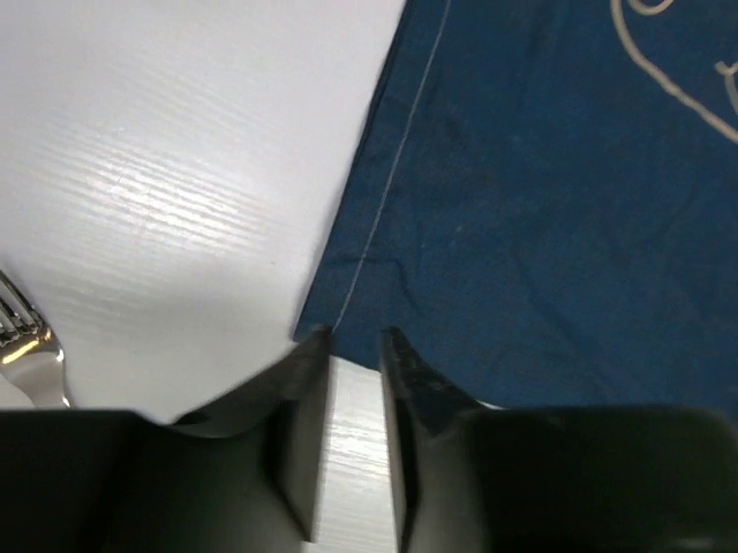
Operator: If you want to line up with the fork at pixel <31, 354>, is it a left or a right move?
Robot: Left.
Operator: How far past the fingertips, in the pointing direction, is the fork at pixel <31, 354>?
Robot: 12 millimeters.
